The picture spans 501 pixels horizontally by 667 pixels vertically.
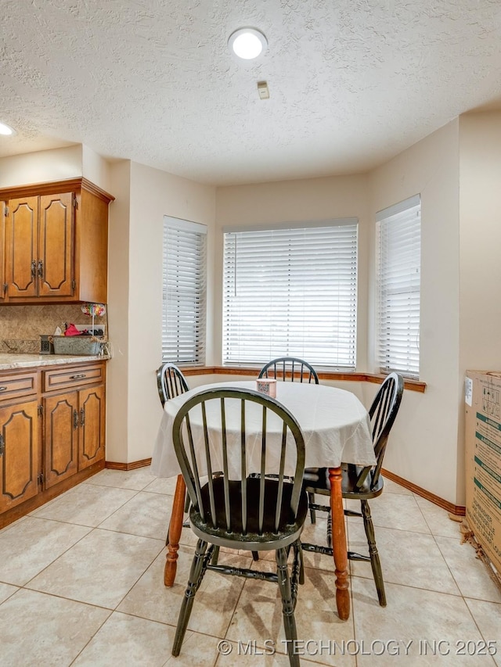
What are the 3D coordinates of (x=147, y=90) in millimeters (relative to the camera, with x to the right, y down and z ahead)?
(-625, -1478, 2027)

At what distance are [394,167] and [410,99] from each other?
0.76 metres

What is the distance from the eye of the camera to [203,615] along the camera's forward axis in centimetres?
141

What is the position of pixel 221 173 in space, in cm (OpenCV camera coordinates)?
(-27, -151, 315)

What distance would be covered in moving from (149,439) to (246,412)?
1.79m

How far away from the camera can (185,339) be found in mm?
3350

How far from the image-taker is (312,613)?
143 centimetres

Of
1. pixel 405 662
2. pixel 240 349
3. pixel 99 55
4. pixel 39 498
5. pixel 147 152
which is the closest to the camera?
pixel 405 662

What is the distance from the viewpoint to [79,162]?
8.74 ft

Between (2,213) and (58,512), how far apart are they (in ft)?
7.98

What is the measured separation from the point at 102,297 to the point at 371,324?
2419mm

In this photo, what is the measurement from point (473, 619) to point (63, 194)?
11.8ft

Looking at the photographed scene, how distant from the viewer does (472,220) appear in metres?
2.22

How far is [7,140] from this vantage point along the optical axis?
8.47 feet

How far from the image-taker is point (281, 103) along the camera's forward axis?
2150 millimetres

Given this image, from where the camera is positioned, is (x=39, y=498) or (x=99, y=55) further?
(x=39, y=498)

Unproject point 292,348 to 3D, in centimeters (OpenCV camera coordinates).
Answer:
(41, 15, 330)

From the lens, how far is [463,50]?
5.64 ft

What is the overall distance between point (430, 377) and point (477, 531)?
97cm

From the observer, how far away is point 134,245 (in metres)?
2.94

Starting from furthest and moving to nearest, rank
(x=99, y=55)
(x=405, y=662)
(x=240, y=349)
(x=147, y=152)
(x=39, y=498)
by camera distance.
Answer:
1. (x=240, y=349)
2. (x=147, y=152)
3. (x=39, y=498)
4. (x=99, y=55)
5. (x=405, y=662)

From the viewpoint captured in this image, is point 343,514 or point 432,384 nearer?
point 343,514

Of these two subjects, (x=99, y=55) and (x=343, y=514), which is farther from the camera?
(x=99, y=55)
